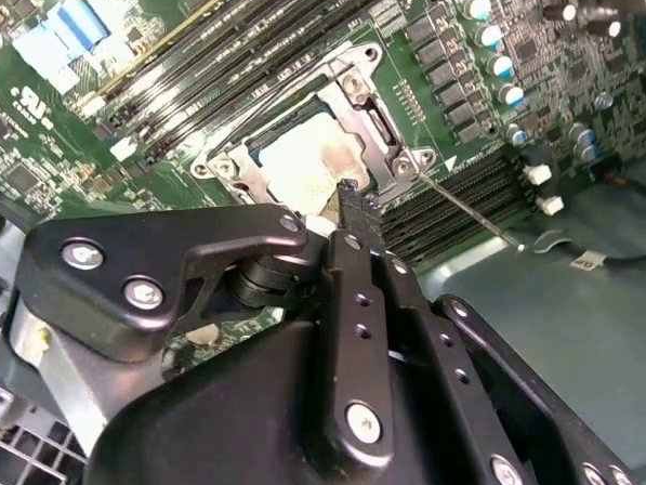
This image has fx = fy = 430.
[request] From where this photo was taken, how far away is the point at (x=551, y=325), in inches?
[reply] About 7 inches.
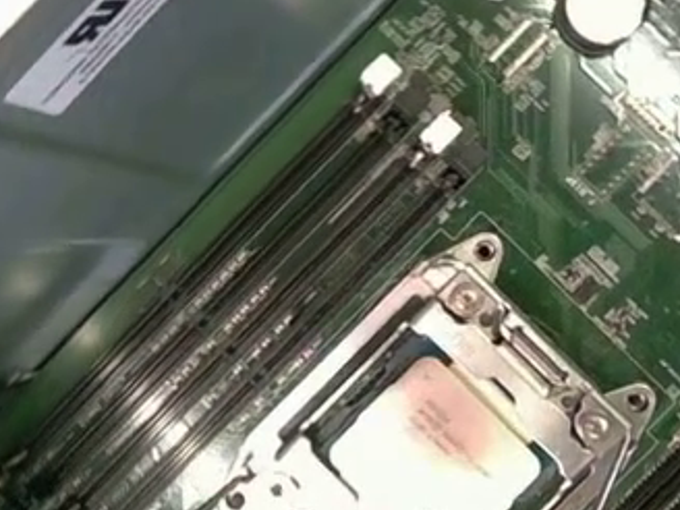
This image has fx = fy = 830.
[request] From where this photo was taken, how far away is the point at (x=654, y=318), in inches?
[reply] About 8 inches.
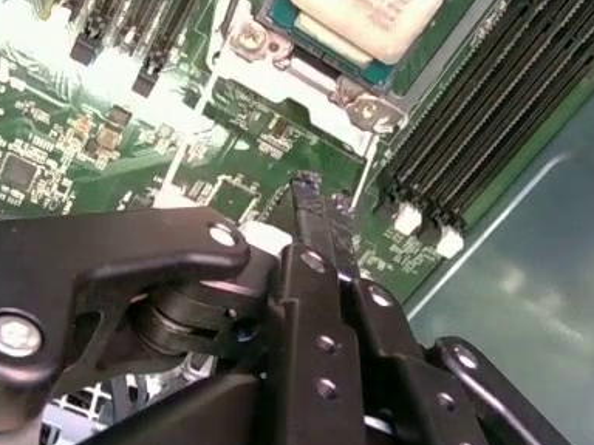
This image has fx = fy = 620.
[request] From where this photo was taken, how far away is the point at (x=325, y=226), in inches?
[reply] About 6 inches.
